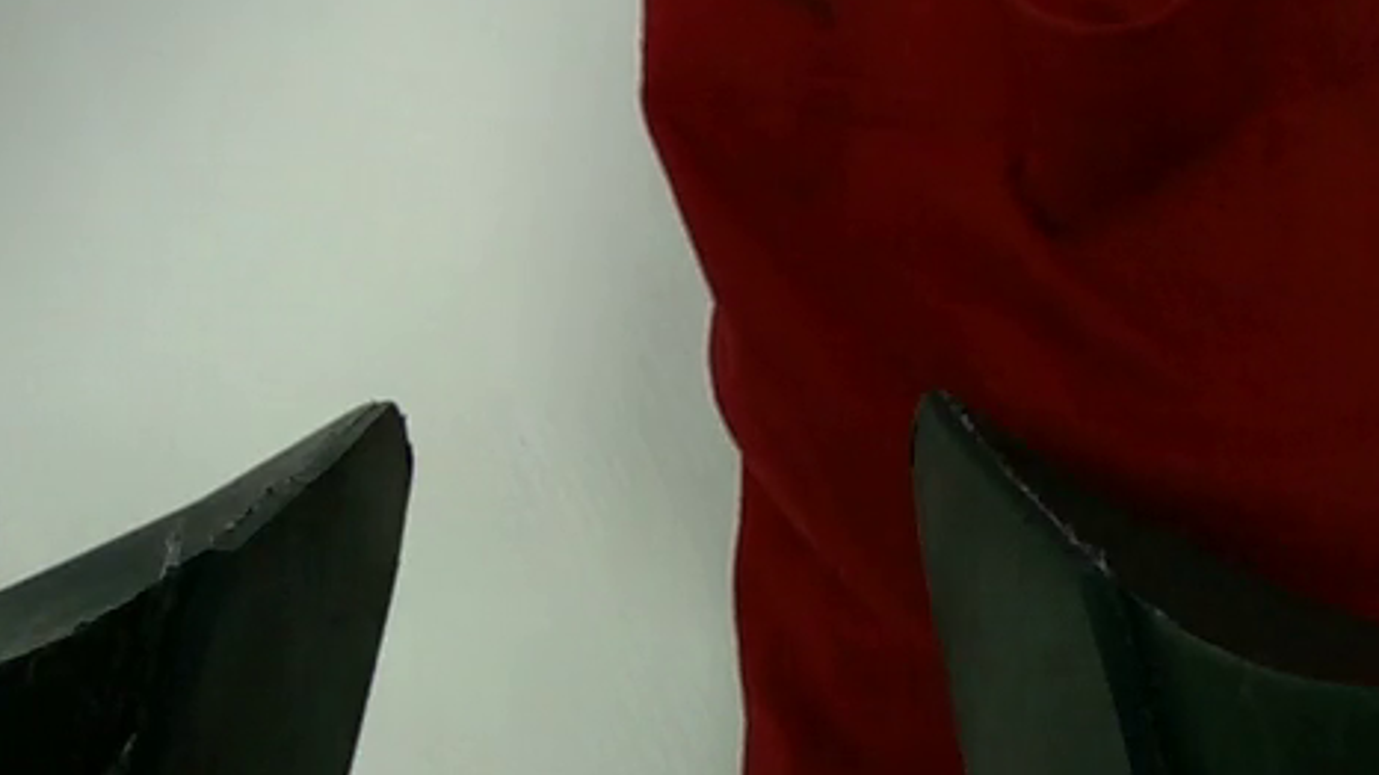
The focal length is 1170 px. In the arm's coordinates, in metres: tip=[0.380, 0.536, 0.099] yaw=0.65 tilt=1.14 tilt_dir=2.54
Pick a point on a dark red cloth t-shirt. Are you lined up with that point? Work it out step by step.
Dark red cloth t-shirt: at (1158, 96)
Where the gripper would land, going straight down: (804, 426)
Offset right in the picture ≈ 0.056 m
Offset up in the picture ≈ 0.040 m
Picture right, in the arm's axes = (cos(yaw), sin(yaw)) = (cos(0.65), sin(0.65)) = (0.796, 0.605)
Picture up, in the arm's axes = (-sin(yaw), cos(yaw)) = (-0.605, 0.796)
Move = offset right × picture right + offset up × picture up = 0.056 × (0.796, 0.605) + 0.040 × (-0.605, 0.796) = (0.020, 0.066) m
New position = tip + move = (0.380, 0.536) + (0.020, 0.066) = (0.400, 0.602) m
Length of the move = √(0.020² + 0.066²) = 0.069 m
Lined up (within 0.02 m)? 0.069 ≥ 0.02, so no
